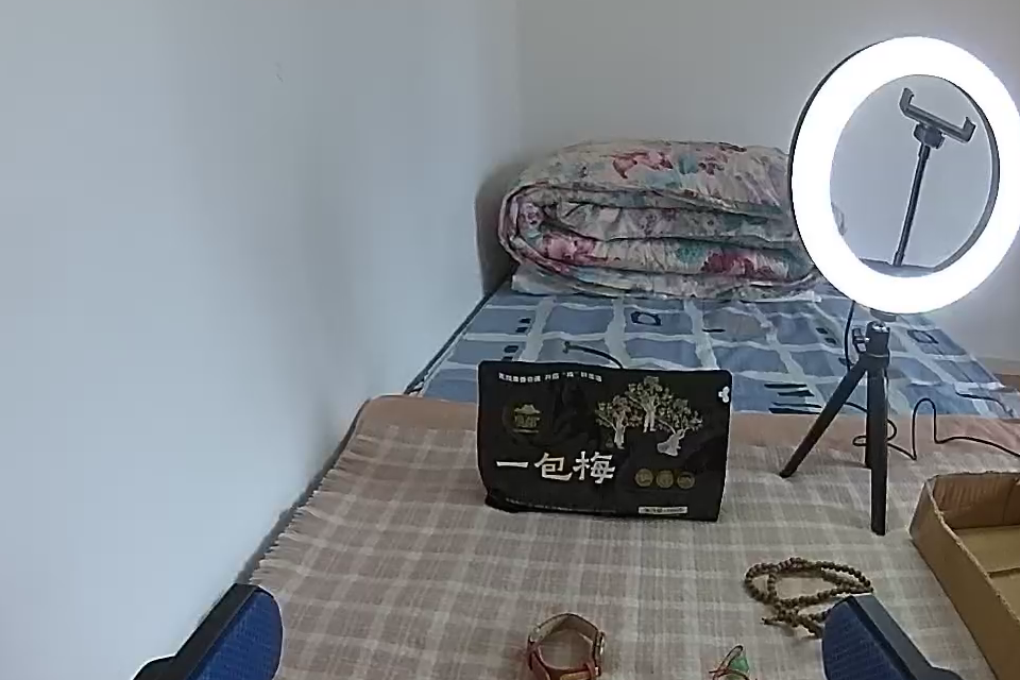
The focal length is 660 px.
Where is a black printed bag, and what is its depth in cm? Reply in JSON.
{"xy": [602, 455], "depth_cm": 62.3}
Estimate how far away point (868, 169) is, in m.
1.668
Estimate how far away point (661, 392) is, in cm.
59.6
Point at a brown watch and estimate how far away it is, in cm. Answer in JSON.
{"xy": [565, 650], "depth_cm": 47.0}
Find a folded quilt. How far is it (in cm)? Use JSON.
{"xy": [649, 231], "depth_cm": 135.8}
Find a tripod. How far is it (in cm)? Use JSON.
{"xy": [878, 407], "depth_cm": 59.7}
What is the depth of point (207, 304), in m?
0.500
